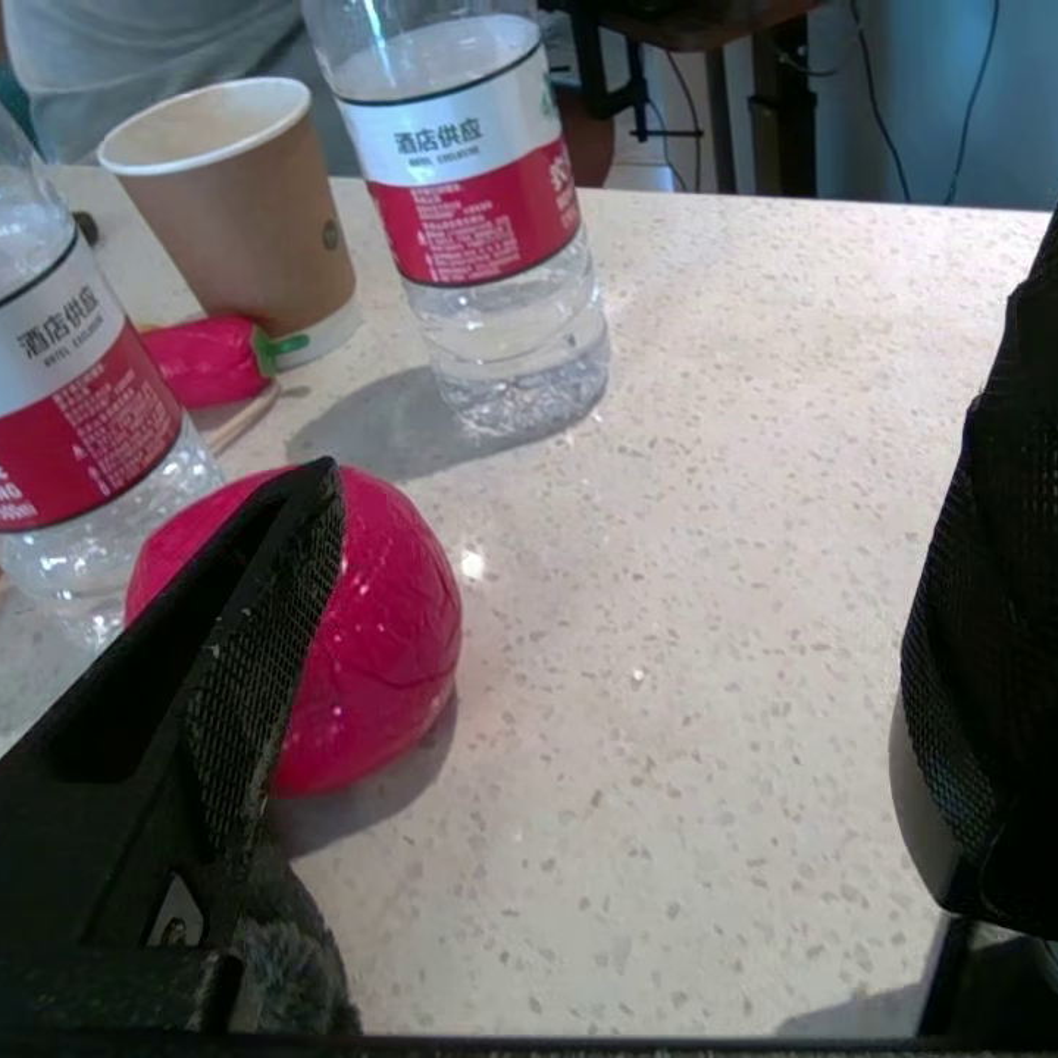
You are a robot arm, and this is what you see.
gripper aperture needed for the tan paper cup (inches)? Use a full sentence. The tan paper cup is roughly 2.6 in across.
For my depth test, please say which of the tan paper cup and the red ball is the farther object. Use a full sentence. Of the tan paper cup and the red ball, the one with the larger depth is the tan paper cup.
